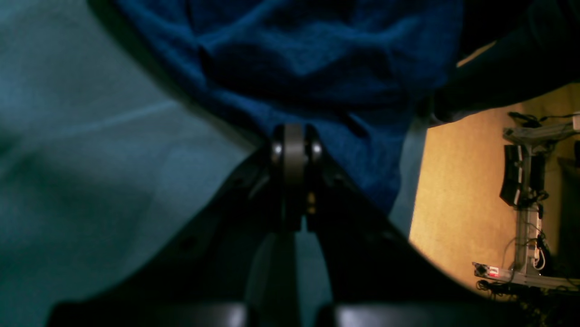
Between the spot at pixel 541,126 and the spot at pixel 258,21, which is at greater depth? -> spot at pixel 541,126
what depth is the spot at pixel 553,159 at
Measure in m. Number only. -> 1.78
Which of the spot at pixel 478,143 and the spot at pixel 84,151 is at the greater distance from the camera? -> spot at pixel 478,143
